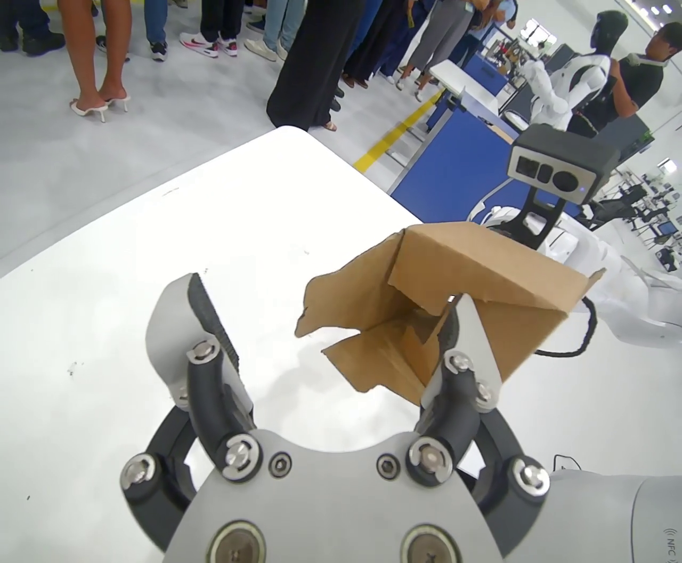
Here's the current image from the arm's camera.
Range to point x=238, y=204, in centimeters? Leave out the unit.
42.1
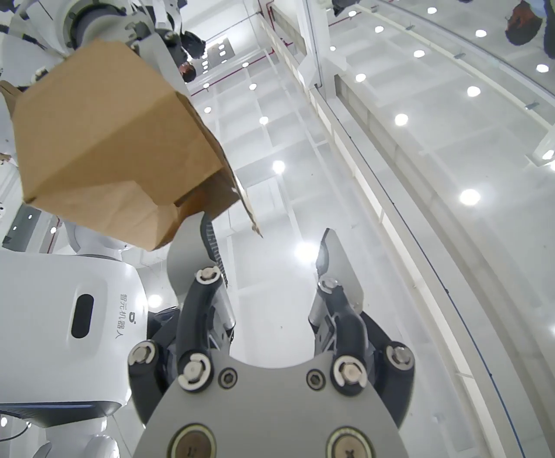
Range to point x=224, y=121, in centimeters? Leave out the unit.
673.8
